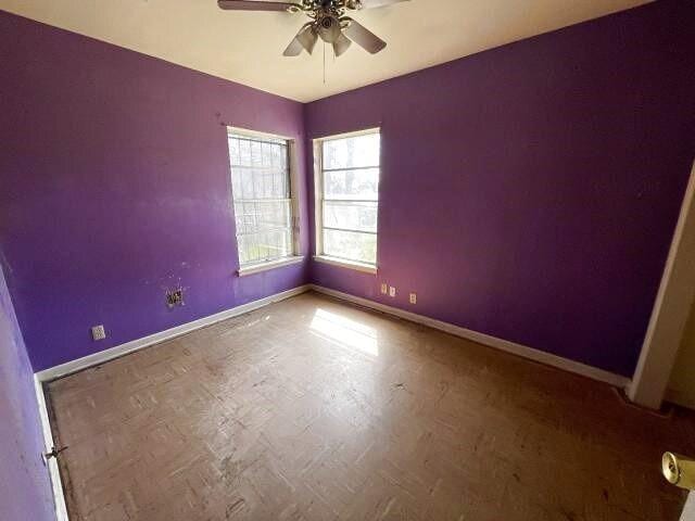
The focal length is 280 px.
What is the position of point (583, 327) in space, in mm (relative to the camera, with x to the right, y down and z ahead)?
(1890, 534, 2223)

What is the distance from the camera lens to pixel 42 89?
1.95 m

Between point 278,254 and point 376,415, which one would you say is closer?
point 376,415

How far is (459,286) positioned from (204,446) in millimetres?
2437

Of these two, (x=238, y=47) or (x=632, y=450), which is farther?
(x=238, y=47)

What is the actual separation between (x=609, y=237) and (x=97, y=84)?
159 inches

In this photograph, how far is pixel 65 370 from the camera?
2229 millimetres

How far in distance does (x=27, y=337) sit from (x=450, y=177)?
367 centimetres

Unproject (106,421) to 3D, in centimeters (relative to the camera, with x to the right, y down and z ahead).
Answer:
(-155, 104, 179)

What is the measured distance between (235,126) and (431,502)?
351 cm

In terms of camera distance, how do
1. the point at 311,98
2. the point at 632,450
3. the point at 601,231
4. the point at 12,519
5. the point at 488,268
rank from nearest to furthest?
the point at 12,519 < the point at 632,450 < the point at 601,231 < the point at 488,268 < the point at 311,98

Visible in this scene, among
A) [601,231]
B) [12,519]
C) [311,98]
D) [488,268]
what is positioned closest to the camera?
[12,519]

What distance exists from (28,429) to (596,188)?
3538mm

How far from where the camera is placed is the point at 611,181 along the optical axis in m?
1.98

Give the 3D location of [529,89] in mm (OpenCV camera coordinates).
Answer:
(1439, -1353, 2197)

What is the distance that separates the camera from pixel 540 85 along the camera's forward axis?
2.15 m

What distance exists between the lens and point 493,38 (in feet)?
7.10

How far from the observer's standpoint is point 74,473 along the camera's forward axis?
1463mm

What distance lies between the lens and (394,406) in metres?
1.94

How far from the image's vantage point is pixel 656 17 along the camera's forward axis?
5.75ft

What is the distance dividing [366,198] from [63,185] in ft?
9.01

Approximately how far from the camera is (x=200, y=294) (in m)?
2.99

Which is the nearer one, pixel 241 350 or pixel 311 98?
pixel 241 350
